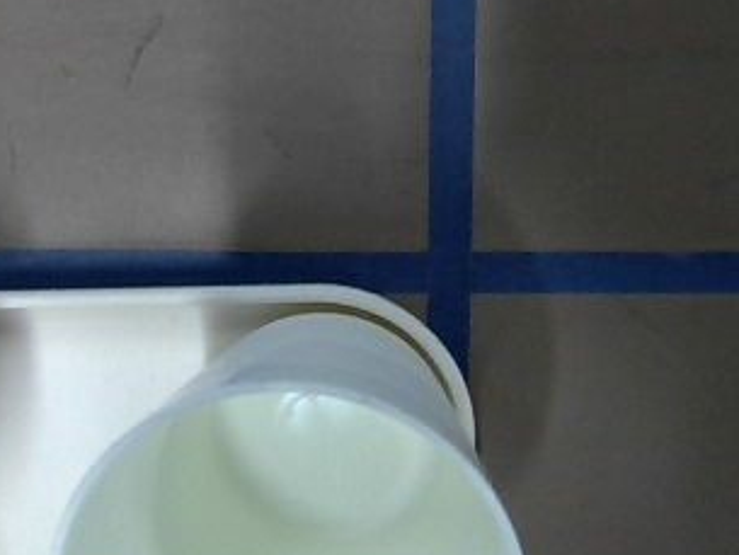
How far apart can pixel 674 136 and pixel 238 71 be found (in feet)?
0.307

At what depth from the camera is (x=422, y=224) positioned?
0.241m

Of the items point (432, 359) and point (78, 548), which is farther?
point (432, 359)

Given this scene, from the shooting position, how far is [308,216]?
0.241 meters

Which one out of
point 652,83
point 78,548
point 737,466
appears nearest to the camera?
point 78,548

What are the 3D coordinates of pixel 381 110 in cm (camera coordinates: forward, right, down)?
(23.5, 0.3, -3.5)

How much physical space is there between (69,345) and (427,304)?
0.258 feet

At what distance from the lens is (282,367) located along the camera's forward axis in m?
0.192

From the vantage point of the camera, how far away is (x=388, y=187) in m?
0.239

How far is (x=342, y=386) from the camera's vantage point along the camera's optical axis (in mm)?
183

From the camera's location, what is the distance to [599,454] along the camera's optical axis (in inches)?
9.99

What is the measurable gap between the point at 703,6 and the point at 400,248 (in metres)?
0.082

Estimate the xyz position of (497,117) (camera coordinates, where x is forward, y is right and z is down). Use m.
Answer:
(0.235, 0.027, -0.034)

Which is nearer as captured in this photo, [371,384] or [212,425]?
[371,384]

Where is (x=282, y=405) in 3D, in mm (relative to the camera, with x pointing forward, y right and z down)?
(240, -18, 27)

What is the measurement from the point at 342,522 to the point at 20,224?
9.4 centimetres

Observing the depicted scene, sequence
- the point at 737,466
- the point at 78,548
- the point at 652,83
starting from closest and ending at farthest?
1. the point at 78,548
2. the point at 652,83
3. the point at 737,466

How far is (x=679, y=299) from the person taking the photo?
0.802 ft

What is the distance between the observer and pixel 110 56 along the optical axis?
23.4 cm

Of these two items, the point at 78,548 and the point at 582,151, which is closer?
the point at 78,548

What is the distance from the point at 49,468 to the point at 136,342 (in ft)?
0.117

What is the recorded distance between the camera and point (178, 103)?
23.6 centimetres

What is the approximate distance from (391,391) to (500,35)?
84 millimetres
